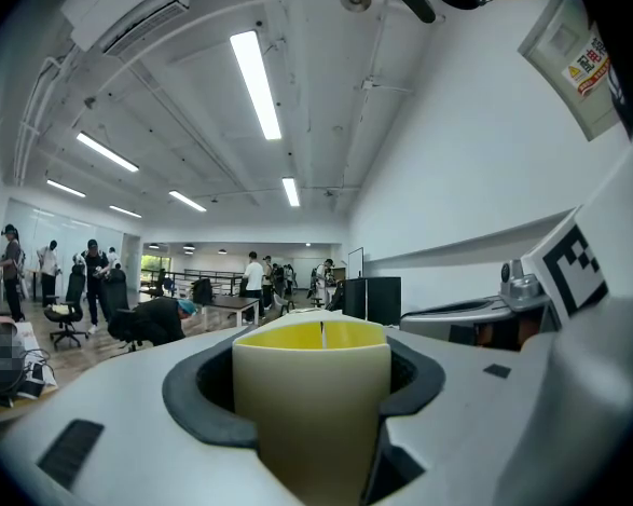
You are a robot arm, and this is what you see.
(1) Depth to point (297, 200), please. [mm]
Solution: I'd estimate 3455 millimeters.
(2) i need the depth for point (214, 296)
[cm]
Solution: Its depth is about 259.4 centimeters.
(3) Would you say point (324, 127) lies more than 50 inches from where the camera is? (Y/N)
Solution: Y
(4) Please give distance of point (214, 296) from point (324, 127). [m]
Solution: Looks like 3.351 meters.
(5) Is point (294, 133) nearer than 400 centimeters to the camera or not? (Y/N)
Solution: Y
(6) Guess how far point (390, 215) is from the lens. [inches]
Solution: 80.2 inches.
